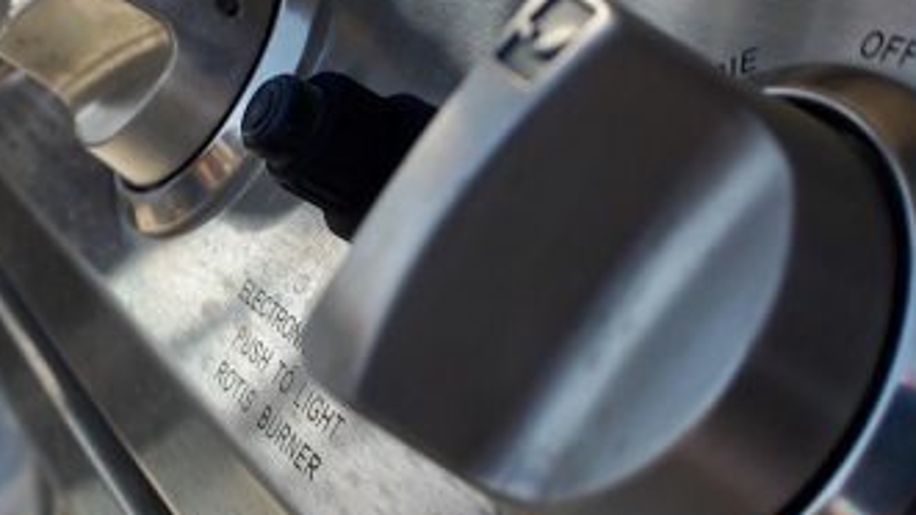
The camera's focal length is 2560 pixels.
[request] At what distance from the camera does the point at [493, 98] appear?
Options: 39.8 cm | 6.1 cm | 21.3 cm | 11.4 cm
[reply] 21.3 cm
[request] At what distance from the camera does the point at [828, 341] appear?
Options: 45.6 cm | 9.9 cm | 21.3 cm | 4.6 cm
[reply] 21.3 cm
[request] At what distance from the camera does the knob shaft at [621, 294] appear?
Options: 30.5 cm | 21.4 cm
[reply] 21.4 cm
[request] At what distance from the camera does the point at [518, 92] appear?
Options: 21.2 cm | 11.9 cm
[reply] 21.2 cm
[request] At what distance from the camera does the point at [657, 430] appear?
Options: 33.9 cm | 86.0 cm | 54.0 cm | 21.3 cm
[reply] 21.3 cm
